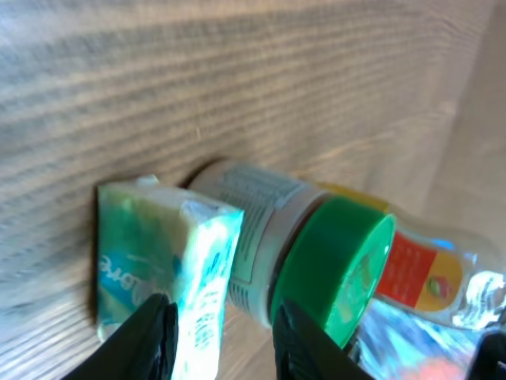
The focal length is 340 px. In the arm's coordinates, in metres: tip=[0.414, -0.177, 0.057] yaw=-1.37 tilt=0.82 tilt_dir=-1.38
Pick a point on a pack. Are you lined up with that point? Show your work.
Pack: at (162, 253)
Spot straight below the gripper: (153, 265)
Error right in the picture: about 0.003 m
Error up in the picture: about 0.004 m
Picture right, in the arm's axes = (cos(yaw), sin(yaw)) = (cos(-1.37), sin(-1.37)) = (0.199, -0.980)
Picture up, in the arm's axes = (-sin(yaw), cos(yaw)) = (0.980, 0.199)
Move = error right * picture right + error up * picture up = 0.003 * (0.199, -0.980) + 0.004 * (0.980, 0.199) = (0.005, -0.002) m
Target = tip + move = (0.414, -0.177) + (0.005, -0.002) = (0.419, -0.179) m
Length of the move = sqrt(0.005^2 + (-0.002)^2) = 0.005 m
Lined up (within 0.02 m)? 0.005 < 0.02, so yes
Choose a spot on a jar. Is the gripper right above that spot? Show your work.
Jar: at (305, 268)
Spot straight below the gripper: (153, 265)
Error right in the picture: about 0.041 m
Error up in the picture: about -0.006 m
Picture right, in the arm's axes = (cos(yaw), sin(yaw)) = (cos(-1.37), sin(-1.37)) = (0.199, -0.980)
Picture up, in the arm's axes = (-sin(yaw), cos(yaw)) = (0.980, 0.199)
Move = error right * picture right + error up * picture up = 0.041 * (0.199, -0.980) + (-0.006) * (0.980, 0.199) = (0.002, -0.041) m
Target = tip + move = (0.414, -0.177) + (0.002, -0.041) = (0.416, -0.218) m
Length of the move = sqrt(0.002^2 + (-0.041)^2) = 0.041 m
Lined up (within 0.02 m)? 0.041 >= 0.02, so no
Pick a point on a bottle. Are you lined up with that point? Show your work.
Bottle: at (430, 280)
Spot straight below the gripper: (153, 265)
Error right in the picture: about 0.140 m
Error up in the picture: about -0.057 m
Picture right, in the arm's axes = (cos(yaw), sin(yaw)) = (cos(-1.37), sin(-1.37)) = (0.199, -0.980)
Picture up, in the arm's axes = (-sin(yaw), cos(yaw)) = (0.980, 0.199)
Move = error right * picture right + error up * picture up = 0.140 * (0.199, -0.980) + (-0.057) * (0.980, 0.199) = (-0.028, -0.149) m
Target = tip + move = (0.414, -0.177) + (-0.028, -0.149) = (0.386, -0.326) m
Length of the move = sqrt((-0.028)^2 + (-0.149)^2) = 0.152 m
Lined up (within 0.02 m)? 0.152 >= 0.02, so no
